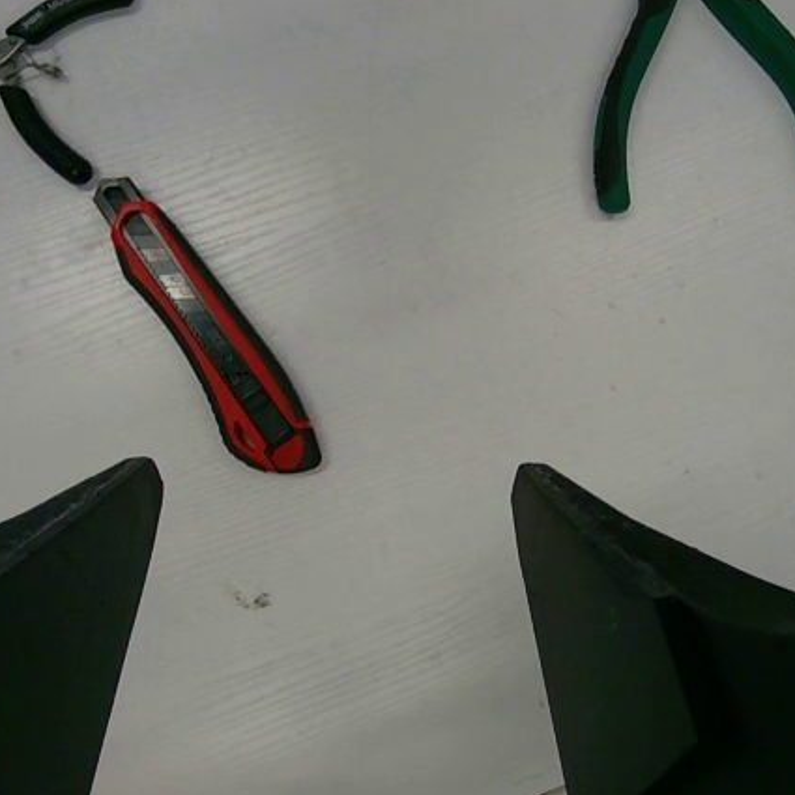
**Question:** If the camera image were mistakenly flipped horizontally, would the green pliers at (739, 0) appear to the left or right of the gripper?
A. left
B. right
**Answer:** A

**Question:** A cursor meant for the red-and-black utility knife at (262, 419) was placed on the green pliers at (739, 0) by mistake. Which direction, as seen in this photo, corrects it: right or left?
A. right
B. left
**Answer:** B

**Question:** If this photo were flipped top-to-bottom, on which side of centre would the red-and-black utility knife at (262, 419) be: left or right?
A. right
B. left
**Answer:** B

